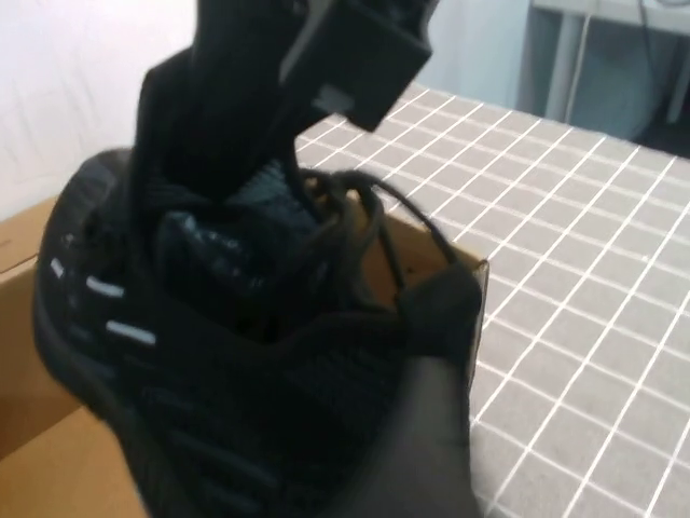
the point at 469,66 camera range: 1102 mm
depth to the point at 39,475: 429 mm
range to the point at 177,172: 142 mm
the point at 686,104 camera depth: 2087 mm
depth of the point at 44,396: 443 mm
